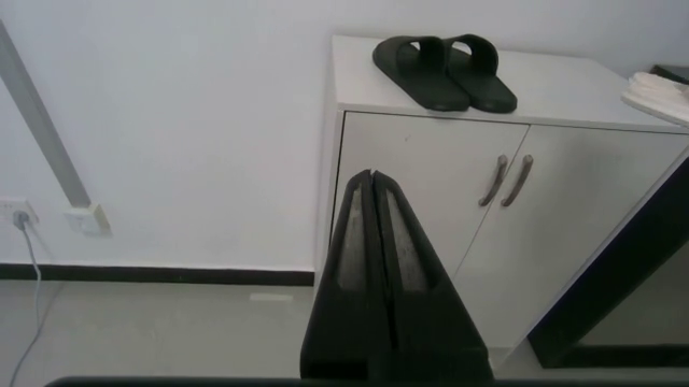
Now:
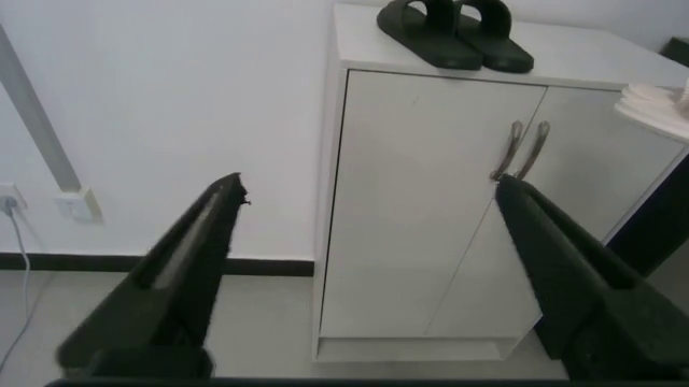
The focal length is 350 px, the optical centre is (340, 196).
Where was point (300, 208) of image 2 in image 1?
[301, 222]
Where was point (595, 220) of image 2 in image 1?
[580, 242]
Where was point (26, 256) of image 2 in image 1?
[37, 267]
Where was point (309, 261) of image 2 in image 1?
[309, 272]
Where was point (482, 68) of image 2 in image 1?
[470, 108]
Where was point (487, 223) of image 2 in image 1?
[476, 244]
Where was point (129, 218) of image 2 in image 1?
[136, 231]
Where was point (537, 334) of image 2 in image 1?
[529, 344]
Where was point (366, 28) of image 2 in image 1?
[363, 63]
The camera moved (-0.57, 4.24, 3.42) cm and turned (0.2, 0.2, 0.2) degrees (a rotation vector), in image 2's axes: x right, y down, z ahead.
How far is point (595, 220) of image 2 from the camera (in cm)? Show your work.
Same point in image 1: (580, 242)
Lens distortion: small
Without the rotation = (580, 242) rotated by (-0.2, -0.2, -0.2) degrees = (578, 242)
Parallax in y = 242 − 220 = 22 px
Pixels from centre = 242 − 196 = 46 px
Depth = (focal length × move down − pixels from centre × move ahead) ÷ parallax = (350 × 4.24 − 46 × 3.42) ÷ 22 = (1484 − 157.32) ÷ 22 = 1326.68 ÷ 22 = 60.3 cm
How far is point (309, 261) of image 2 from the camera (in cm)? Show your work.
Same point in image 1: (309, 272)
Lens distortion: small
Without the rotation = (309, 272) rotated by (-0.2, -0.2, -0.2) degrees = (308, 273)
Parallax in y = 273 − 261 = 12 px
Pixels from centre = 273 − 196 = 77 px
Depth = (focal length × move down − pixels from centre × move ahead) ÷ parallax = (350 × 4.24 − 77 × 3.42) ÷ 12 = (1484 − 263.34) ÷ 12 = 1220.66 ÷ 12 = 101.7 cm
